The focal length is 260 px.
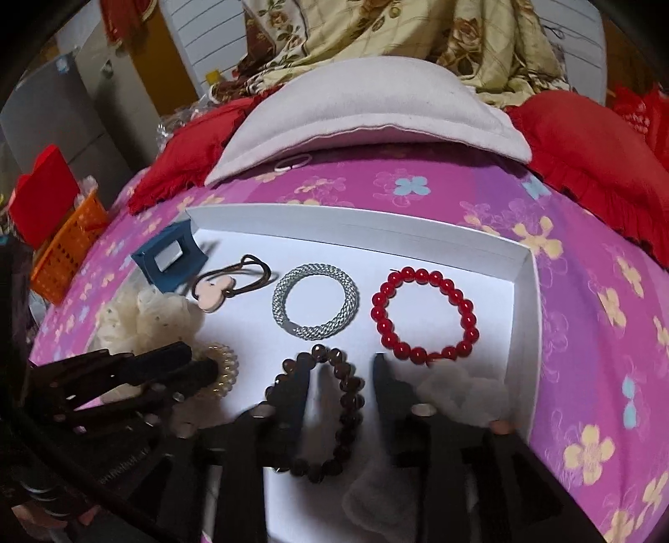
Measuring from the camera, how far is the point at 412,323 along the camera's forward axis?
14.7cm

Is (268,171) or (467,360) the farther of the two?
(268,171)

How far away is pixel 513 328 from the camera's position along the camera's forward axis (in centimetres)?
12.7

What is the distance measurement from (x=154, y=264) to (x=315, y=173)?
0.670 ft

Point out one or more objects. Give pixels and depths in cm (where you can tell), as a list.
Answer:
- red bead bracelet (426, 317)
- brown bead bracelet (330, 413)
- white tray (526, 292): 11.9 cm

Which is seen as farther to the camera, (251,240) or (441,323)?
(251,240)

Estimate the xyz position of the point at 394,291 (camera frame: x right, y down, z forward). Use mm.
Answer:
(36, -3, 158)

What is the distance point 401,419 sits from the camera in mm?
74

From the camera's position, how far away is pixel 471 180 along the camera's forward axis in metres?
0.216

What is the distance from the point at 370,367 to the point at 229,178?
13.45 inches

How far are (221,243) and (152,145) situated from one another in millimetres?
1586

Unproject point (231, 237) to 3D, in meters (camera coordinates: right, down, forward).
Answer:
(-0.108, -0.060, 0.243)

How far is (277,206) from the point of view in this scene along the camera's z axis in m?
0.197

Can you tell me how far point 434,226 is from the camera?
0.147 meters

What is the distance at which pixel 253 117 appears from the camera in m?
0.290

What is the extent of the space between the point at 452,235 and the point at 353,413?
11.8cm

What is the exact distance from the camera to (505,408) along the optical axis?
0.305 ft

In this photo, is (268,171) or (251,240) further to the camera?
(268,171)
